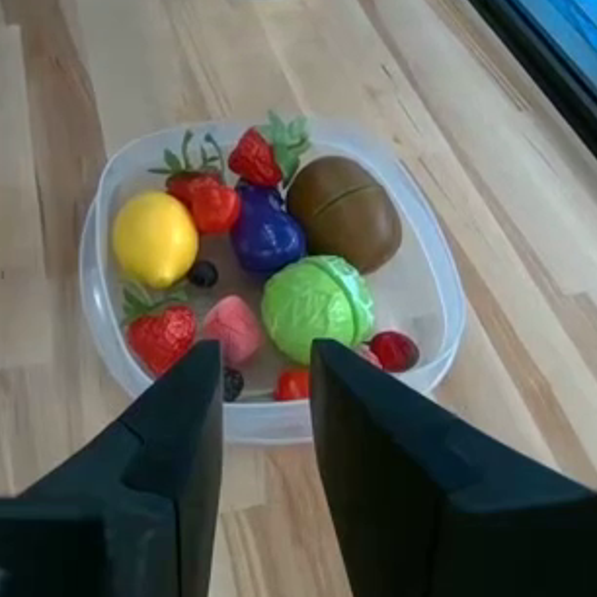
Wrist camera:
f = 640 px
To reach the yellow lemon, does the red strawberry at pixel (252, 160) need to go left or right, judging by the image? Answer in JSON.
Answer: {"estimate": "left"}
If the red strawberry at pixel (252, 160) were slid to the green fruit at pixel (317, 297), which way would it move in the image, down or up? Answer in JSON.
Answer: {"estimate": "down"}
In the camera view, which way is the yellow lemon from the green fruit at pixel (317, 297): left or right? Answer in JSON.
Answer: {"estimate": "left"}
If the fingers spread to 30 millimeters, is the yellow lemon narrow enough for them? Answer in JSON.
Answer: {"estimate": false}
